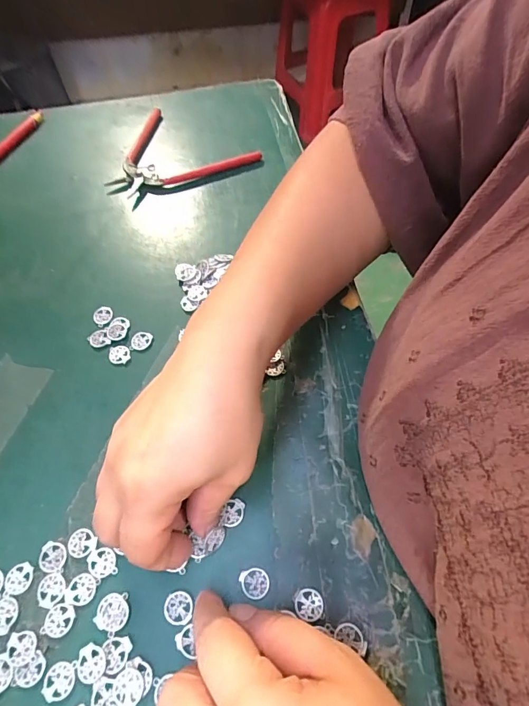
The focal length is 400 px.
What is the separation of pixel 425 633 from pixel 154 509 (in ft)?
0.499

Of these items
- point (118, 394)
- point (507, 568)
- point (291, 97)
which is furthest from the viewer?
point (291, 97)

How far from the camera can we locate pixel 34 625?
21.1 centimetres

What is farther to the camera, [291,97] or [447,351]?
[291,97]

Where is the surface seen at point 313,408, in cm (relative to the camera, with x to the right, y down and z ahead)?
(3.3, 3.7, 26.7)

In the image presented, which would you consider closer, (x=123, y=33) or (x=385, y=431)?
(x=385, y=431)

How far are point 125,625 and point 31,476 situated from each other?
106mm

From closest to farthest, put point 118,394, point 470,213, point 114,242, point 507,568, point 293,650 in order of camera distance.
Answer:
1. point 507,568
2. point 293,650
3. point 470,213
4. point 118,394
5. point 114,242

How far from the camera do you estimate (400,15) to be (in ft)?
6.624

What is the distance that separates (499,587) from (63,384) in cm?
27.5

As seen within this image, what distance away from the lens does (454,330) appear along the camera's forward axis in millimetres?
170

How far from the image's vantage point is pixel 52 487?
0.247m

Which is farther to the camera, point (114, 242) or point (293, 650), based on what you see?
point (114, 242)

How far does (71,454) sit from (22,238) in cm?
21.5

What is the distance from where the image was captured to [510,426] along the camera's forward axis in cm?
14.8

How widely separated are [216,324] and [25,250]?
25.3 centimetres

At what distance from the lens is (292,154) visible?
402mm

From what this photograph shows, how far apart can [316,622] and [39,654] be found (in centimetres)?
14.3

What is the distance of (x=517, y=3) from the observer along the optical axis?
17.7 cm

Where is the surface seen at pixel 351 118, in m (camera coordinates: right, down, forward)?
(0.051, -0.137, 0.234)

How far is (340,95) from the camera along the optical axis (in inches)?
67.96

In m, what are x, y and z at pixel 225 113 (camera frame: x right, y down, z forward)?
(-0.045, -0.277, 0.462)

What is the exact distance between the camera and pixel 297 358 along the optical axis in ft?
0.942
